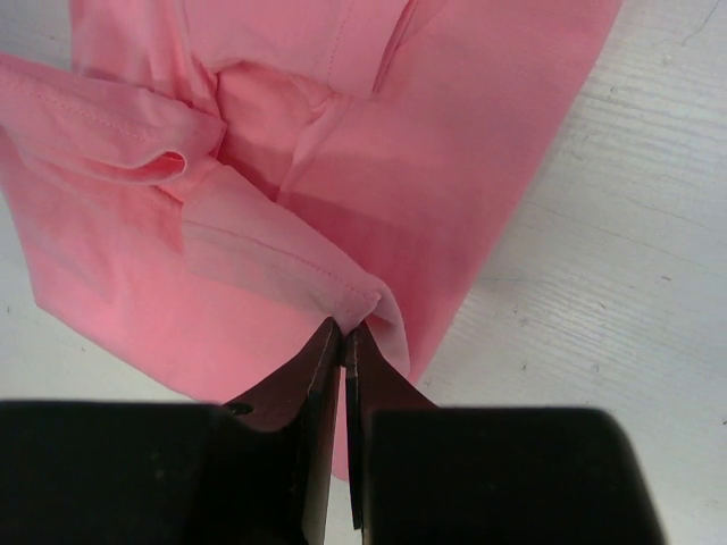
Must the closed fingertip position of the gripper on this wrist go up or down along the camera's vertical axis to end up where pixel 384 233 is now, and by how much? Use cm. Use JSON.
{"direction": "up", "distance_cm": 3.7}

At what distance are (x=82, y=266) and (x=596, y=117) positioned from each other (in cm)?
25.7

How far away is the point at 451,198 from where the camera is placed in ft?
0.606

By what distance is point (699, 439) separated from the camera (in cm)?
19.0

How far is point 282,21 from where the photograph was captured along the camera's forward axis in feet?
0.572

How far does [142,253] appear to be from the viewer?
0.222 meters

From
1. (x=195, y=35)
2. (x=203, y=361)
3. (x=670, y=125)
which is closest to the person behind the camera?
(x=670, y=125)

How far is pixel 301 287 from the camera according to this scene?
149mm

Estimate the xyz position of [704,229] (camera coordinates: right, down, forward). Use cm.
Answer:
(12.7, -1.8, 16.4)

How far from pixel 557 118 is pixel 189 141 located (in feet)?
0.457

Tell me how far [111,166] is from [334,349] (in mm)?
124

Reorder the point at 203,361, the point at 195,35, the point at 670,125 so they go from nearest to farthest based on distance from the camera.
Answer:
the point at 670,125 < the point at 195,35 < the point at 203,361

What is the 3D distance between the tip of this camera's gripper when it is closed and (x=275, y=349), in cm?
8.9

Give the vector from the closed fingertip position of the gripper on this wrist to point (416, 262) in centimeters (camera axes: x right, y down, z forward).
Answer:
(3.0, -2.4, 4.9)

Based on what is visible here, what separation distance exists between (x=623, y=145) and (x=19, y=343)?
1.294ft

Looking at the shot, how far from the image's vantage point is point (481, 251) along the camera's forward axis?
0.189 meters

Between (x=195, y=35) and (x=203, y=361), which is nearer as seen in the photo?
(x=195, y=35)

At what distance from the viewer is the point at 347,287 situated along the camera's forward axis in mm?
133

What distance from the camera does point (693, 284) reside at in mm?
171

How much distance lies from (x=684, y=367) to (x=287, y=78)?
0.672ft

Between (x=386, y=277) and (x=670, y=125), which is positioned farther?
(x=386, y=277)

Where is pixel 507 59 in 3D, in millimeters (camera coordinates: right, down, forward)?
(52, -80, 161)

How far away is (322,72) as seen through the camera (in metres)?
0.170

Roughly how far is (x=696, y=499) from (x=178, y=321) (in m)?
0.265

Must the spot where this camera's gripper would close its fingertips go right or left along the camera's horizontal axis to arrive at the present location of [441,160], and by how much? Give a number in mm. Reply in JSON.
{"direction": "right", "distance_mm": 38}

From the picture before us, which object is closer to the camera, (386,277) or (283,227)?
(283,227)

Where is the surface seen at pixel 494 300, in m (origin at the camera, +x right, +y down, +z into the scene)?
(0.058, 0.009, 0.198)
